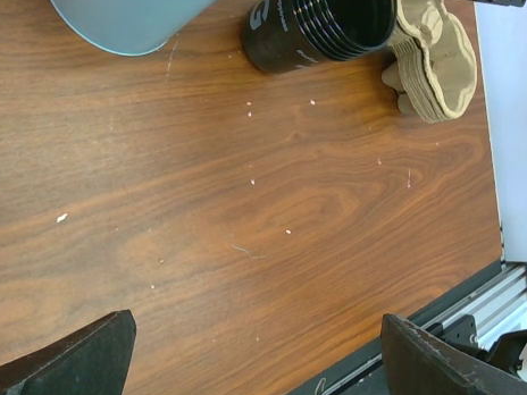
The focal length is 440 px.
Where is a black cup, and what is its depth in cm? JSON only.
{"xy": [319, 16], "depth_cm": 32.7}
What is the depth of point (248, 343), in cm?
42.9
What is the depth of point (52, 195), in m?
0.32
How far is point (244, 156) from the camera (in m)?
0.42
